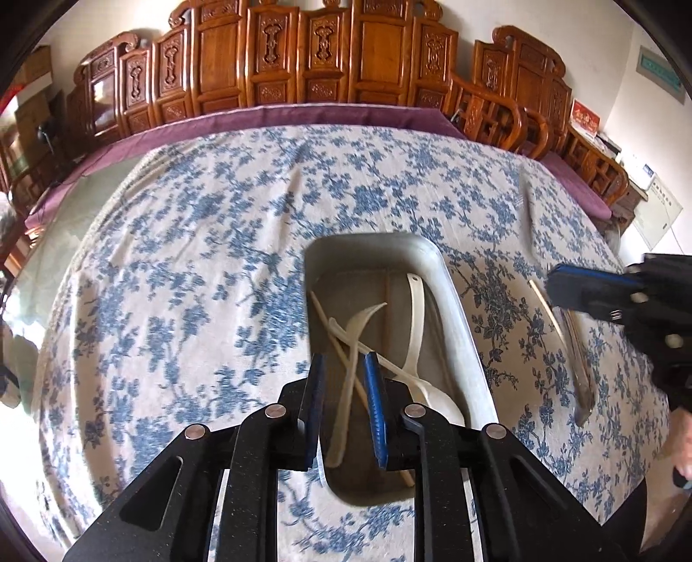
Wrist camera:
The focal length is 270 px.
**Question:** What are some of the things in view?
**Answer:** Tray, white utensils, tablecloth, carved wooden seats, black grippers

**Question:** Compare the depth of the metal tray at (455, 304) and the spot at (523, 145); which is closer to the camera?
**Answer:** The metal tray at (455, 304).

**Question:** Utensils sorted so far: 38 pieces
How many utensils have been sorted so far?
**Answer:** 38 pieces

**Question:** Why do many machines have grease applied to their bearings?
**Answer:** Grease reduces friction and wear between the moving parts.

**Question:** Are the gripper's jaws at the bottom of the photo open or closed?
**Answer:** Open

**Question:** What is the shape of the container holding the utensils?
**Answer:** Rectangular with rounded corners

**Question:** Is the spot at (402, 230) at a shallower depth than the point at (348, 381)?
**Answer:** No.

